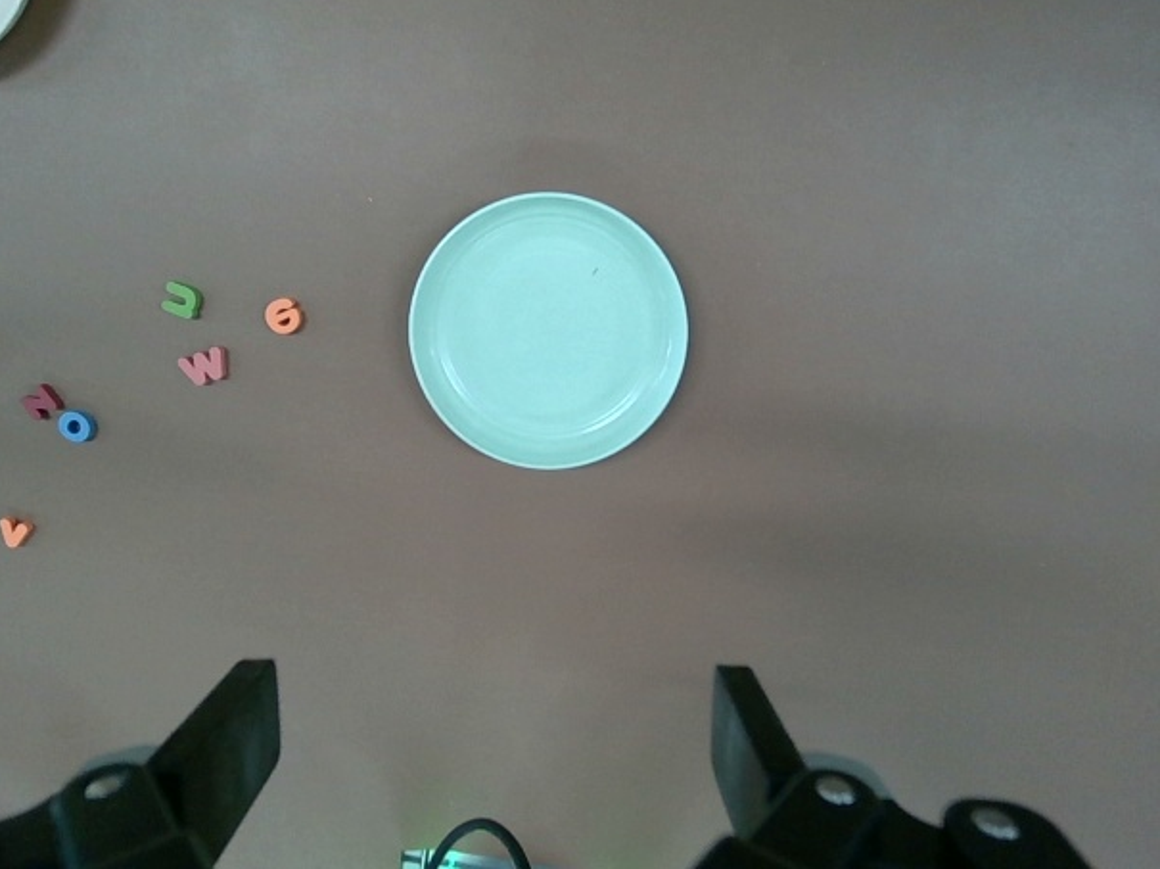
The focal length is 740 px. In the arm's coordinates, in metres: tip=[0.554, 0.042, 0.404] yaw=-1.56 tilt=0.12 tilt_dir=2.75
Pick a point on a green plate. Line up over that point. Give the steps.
Green plate: pixel (547, 328)
Where the gripper would land: (557, 368)
Gap right in the picture ≈ -0.007 m
Gap up in the picture ≈ 0.030 m
Picture right, in the arm's axes = (cos(yaw), sin(yaw)) = (cos(-1.56), sin(-1.56)) = (0.011, -1.000)
Picture up, in the arm's axes = (-sin(yaw), cos(yaw)) = (1.000, 0.011)
Move = gap right × picture right + gap up × picture up = -0.007 × (0.011, -1.000) + 0.030 × (1.000, 0.011) = (0.030, 0.007) m
Goal = tip + move = (0.554, 0.042) + (0.030, 0.007) = (0.584, 0.049) m
Distance to move = √(0.030² + 0.007²) = 0.031 m
Already lined up (within 0.02 m)? 0.031 ≥ 0.02, so no
